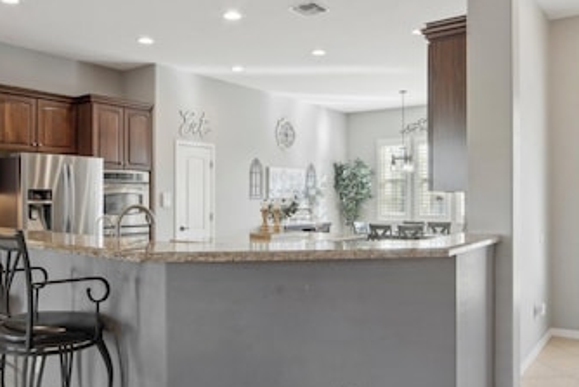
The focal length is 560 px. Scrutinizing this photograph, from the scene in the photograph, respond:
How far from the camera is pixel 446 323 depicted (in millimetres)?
2667

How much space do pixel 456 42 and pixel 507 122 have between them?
0.90 m

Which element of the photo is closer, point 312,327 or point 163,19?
point 312,327

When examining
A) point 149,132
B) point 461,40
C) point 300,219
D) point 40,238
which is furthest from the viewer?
point 300,219

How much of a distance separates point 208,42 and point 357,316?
13.4ft

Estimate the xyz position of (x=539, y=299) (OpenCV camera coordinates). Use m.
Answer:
(2.08, 0.87, 4.63)

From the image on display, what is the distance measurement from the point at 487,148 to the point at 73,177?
4175mm

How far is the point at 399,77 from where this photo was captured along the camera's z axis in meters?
7.58

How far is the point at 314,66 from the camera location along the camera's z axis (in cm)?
697

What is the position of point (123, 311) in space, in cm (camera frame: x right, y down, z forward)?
(-77, 55, 260)

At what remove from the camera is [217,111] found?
769 cm

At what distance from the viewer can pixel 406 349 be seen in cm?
264

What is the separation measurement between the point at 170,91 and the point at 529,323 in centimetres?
488

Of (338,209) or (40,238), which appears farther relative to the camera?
(338,209)

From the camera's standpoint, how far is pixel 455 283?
267cm

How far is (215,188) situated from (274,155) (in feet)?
4.67

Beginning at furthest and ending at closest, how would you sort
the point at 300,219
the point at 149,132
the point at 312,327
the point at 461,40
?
the point at 300,219, the point at 149,132, the point at 461,40, the point at 312,327

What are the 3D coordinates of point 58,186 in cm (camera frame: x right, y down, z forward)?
(-232, -7, 557)

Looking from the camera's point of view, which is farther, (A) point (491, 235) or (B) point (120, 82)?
(B) point (120, 82)

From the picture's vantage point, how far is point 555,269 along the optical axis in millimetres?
5022

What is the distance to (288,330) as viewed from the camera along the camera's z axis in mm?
2516

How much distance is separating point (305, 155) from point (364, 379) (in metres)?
7.01

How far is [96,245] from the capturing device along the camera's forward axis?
2637 millimetres
